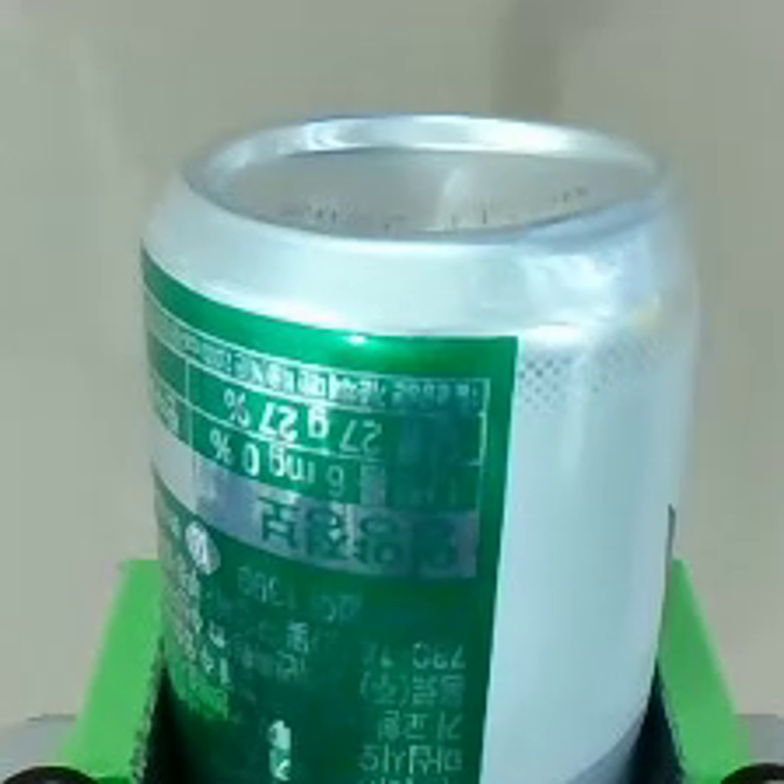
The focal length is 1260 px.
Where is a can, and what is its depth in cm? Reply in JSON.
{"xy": [425, 323], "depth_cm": 9.4}
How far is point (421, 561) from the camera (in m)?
0.10
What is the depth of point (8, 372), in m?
0.21
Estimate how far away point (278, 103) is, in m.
0.20
